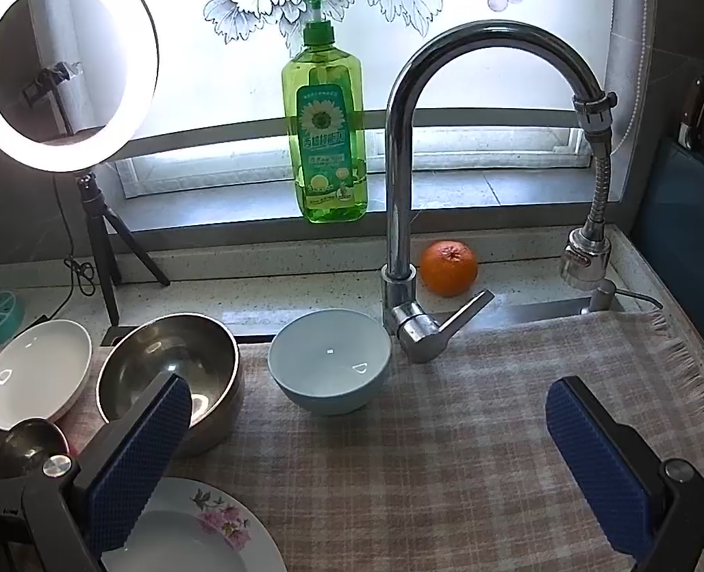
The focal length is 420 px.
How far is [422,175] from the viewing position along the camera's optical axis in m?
0.621

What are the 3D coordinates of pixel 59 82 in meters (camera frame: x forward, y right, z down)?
(0.409, -0.390, -0.257)

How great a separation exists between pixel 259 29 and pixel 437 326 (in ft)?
1.341

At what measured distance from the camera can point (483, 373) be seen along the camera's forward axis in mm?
410

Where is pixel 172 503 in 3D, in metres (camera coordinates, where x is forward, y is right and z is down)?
(0.301, -0.152, 0.186)

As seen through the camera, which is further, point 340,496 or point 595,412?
point 340,496

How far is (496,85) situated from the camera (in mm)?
495

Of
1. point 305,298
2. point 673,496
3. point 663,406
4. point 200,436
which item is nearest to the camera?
point 673,496

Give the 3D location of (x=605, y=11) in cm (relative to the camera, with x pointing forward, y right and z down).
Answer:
(41.2, 34.8, -37.3)

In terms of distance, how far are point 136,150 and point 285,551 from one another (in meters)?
0.544

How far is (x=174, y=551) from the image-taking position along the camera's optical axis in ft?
0.901

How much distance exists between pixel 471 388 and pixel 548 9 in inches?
18.89

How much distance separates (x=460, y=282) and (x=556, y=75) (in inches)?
12.69

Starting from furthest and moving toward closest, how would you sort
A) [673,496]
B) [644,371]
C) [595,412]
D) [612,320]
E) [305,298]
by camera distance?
[305,298] > [612,320] > [644,371] > [595,412] > [673,496]

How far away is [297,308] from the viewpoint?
552 millimetres

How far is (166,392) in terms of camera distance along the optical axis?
100 millimetres

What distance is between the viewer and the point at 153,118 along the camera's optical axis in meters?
0.514

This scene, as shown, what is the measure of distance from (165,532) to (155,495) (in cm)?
3.5

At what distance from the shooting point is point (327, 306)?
1.805 ft

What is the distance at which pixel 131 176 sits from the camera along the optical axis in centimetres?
63.1

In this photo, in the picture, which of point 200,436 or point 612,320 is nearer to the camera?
point 200,436

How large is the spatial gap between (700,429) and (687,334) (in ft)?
0.407

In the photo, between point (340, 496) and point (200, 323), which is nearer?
point (340, 496)
